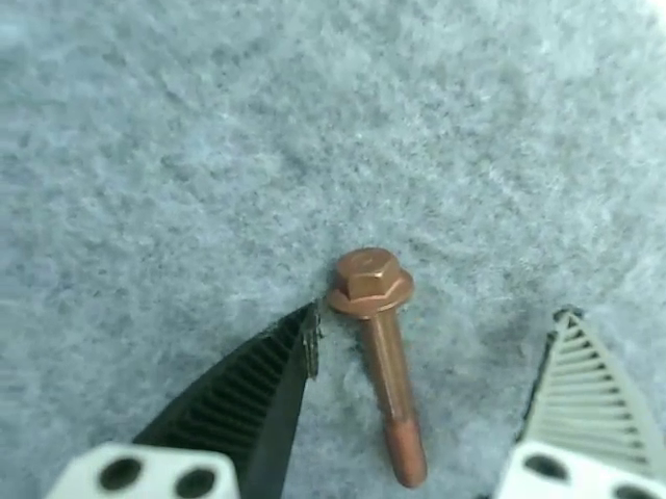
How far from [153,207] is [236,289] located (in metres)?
0.027

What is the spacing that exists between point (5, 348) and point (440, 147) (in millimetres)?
113

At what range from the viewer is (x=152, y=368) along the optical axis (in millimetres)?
117

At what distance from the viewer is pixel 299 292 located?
118mm

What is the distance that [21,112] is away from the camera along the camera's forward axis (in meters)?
0.096

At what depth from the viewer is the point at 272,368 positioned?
104mm

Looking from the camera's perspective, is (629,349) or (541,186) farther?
(629,349)

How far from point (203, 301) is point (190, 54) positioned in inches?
2.20

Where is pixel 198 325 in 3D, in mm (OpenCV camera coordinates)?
(-33, 19, 116)

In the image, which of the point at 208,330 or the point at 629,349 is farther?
the point at 629,349

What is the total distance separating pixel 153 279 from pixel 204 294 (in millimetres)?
12

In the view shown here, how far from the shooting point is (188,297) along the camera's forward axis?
11.3cm

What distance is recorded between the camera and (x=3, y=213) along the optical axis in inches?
3.98

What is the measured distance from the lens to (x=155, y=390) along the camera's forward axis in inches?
4.67

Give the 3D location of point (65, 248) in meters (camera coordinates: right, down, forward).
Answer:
(-0.060, 0.000, 0.105)

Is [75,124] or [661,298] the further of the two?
[661,298]

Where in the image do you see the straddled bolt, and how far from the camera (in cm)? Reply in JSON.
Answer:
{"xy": [383, 363], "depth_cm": 12.1}

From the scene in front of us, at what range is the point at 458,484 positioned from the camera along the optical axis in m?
0.146
